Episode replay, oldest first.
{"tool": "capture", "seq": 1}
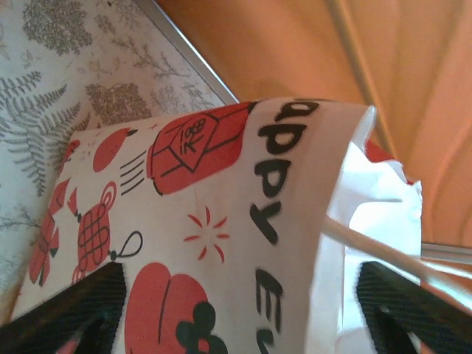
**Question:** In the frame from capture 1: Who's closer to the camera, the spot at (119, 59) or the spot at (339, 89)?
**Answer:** the spot at (119, 59)

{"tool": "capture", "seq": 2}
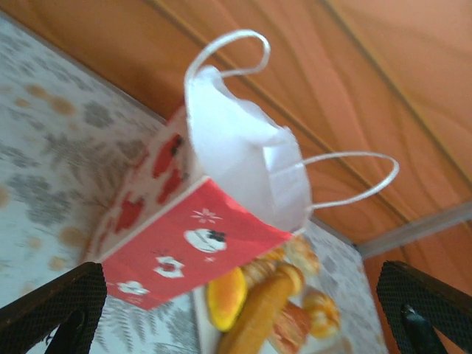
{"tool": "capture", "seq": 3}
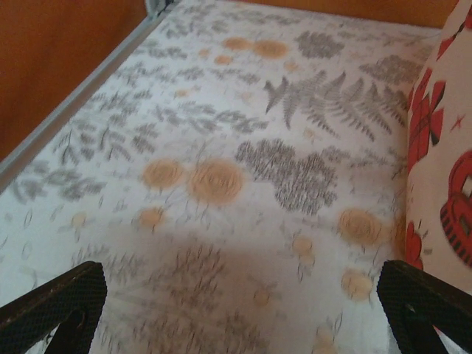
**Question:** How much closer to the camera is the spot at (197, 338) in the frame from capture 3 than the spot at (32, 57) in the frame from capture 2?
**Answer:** 0.334 m

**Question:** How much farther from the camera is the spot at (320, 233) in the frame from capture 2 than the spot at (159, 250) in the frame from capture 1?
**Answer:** 0.731 m

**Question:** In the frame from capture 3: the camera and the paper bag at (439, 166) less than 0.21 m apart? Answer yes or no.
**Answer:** yes

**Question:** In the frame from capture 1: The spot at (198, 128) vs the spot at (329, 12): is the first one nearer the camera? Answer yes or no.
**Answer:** yes

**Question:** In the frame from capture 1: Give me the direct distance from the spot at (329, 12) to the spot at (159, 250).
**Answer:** 0.316 m

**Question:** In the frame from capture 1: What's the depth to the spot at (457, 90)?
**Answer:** 0.362 m

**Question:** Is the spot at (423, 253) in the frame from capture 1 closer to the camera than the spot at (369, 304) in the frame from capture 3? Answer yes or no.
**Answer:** no

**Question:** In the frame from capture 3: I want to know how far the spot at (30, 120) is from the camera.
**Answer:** 0.291 m

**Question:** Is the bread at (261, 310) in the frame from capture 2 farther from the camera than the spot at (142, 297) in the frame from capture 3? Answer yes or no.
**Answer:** yes

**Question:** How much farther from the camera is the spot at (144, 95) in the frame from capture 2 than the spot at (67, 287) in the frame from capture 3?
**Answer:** 0.561 m

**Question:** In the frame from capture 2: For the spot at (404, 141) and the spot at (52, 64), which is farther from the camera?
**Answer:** the spot at (404, 141)

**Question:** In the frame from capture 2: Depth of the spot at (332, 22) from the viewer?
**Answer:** 0.522 m

